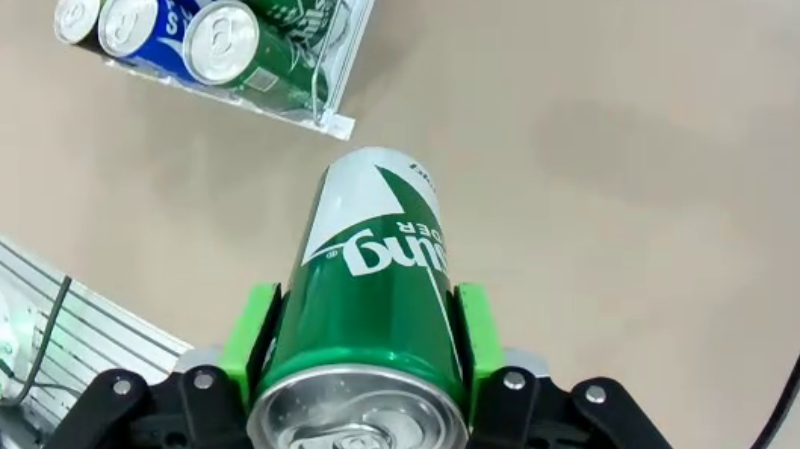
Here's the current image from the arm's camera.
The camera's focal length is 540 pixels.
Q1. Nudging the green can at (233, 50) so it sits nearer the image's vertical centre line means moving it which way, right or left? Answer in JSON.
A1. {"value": "right"}

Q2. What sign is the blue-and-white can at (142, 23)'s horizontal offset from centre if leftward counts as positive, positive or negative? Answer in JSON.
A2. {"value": "positive"}

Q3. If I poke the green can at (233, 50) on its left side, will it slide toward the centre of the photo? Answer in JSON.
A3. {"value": "yes"}

